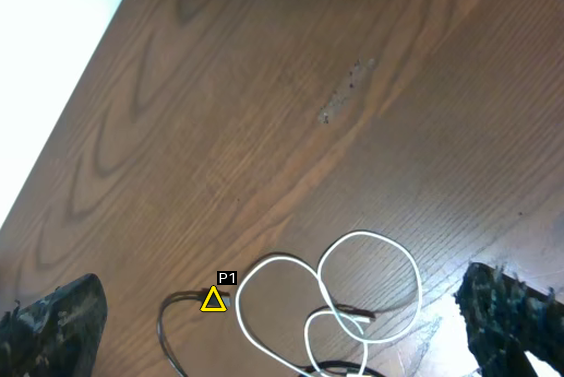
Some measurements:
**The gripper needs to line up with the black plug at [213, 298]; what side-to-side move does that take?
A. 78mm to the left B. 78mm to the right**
A

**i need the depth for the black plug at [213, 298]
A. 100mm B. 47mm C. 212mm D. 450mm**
D

